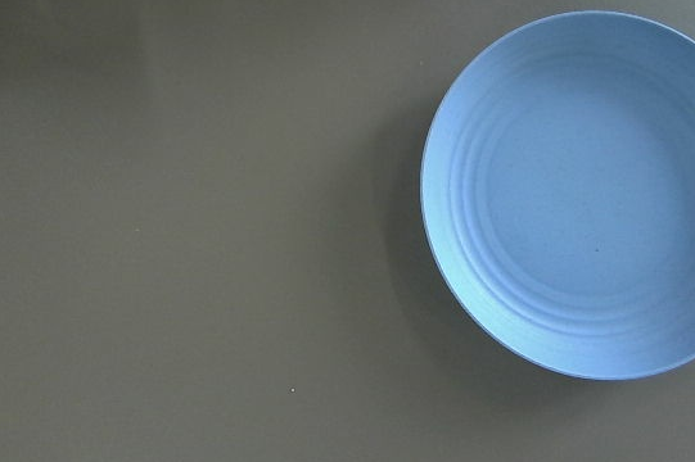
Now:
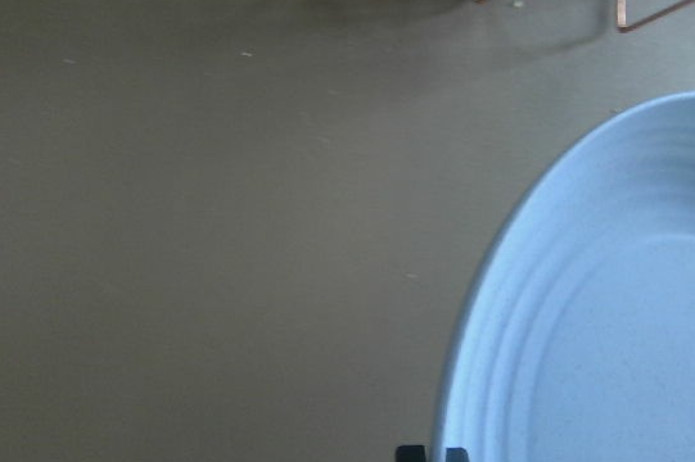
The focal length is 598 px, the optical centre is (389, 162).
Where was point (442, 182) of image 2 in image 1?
out of view
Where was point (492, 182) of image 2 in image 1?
out of view
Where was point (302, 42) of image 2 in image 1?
out of view
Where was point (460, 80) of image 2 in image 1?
out of view
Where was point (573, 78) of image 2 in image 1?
out of view
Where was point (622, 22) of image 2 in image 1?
out of view
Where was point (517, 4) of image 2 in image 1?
out of view
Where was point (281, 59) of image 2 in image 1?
out of view
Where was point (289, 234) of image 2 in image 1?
out of view
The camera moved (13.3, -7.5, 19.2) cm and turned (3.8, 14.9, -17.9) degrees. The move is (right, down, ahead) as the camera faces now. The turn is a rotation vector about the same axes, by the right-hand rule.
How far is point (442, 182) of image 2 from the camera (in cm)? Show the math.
Match in image 1: out of view, so can't triangulate
Estimated depth ≈ 28.5 cm
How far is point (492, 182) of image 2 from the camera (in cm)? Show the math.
Match in image 1: out of view, so can't triangulate
Estimated depth ≈ 29.5 cm
